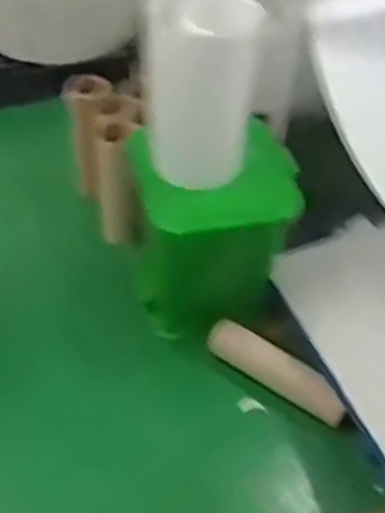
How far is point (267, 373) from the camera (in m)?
1.639
